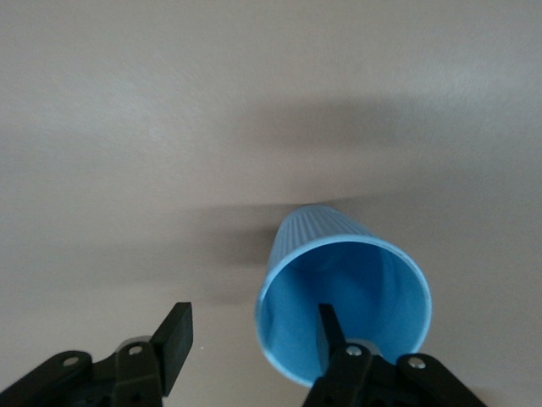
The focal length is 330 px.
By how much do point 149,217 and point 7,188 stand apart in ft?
0.322

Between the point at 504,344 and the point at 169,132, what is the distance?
31.5 centimetres

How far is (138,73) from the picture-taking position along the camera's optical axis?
0.208 metres

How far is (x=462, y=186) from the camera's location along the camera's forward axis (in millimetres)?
236

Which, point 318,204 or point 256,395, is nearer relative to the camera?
point 318,204

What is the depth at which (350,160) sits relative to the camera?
228 mm

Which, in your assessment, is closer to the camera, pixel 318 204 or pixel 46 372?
pixel 46 372

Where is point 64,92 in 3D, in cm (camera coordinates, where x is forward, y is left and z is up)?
(21.0, 13.5, 7.4)

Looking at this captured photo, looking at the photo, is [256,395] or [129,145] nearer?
[129,145]

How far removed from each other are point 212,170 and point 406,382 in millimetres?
170

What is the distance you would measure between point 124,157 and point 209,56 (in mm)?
88

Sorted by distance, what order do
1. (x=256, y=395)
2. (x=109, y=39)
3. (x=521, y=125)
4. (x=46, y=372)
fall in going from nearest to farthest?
(x=46, y=372) < (x=109, y=39) < (x=521, y=125) < (x=256, y=395)

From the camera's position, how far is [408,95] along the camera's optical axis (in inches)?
8.56

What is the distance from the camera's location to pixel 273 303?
18.4 centimetres

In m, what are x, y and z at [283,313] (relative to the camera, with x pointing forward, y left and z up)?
(0.188, -0.006, -0.061)

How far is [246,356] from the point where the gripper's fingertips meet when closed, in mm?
120

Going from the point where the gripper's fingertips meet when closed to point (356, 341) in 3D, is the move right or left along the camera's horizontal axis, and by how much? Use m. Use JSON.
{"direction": "right", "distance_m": 0.050}

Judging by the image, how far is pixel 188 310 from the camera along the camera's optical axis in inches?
6.00

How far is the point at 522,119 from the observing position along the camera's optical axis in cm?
22.4

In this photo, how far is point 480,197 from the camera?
0.238 meters

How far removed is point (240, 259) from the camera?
0.245 meters

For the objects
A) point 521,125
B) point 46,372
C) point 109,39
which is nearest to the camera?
point 46,372

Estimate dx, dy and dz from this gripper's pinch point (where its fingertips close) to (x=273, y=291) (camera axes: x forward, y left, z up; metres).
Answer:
(0.029, -0.010, 0.013)

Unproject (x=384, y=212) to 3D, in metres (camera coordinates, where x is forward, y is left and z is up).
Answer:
(0.239, -0.081, -0.004)

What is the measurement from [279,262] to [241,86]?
0.410 feet

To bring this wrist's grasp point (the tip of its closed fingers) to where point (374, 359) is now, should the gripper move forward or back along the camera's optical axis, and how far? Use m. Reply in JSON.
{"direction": "back", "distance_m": 0.048}

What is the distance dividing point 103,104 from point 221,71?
0.262ft
